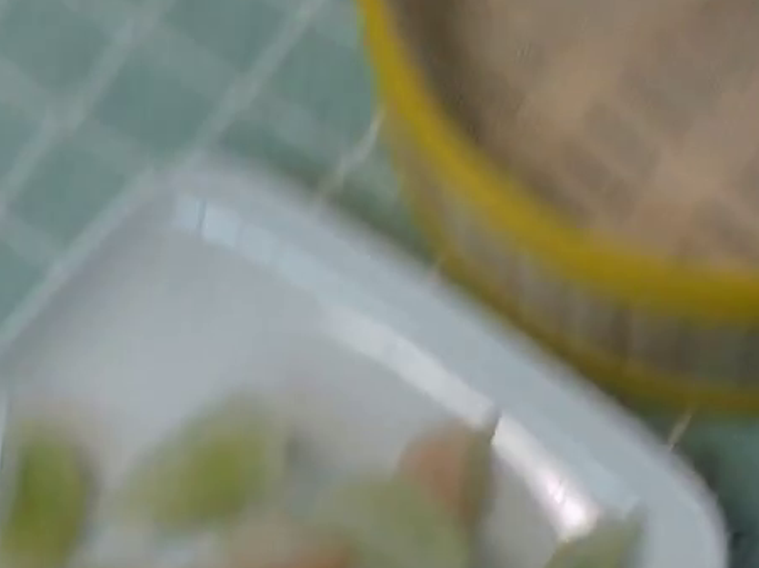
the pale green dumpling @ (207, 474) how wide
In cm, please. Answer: 3.2 cm
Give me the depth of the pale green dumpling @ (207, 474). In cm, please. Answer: 46.5 cm
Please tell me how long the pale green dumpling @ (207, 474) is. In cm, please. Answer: 5.3 cm
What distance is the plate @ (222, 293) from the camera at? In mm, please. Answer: 501 mm
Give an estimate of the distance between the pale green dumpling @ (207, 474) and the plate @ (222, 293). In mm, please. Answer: 68 mm
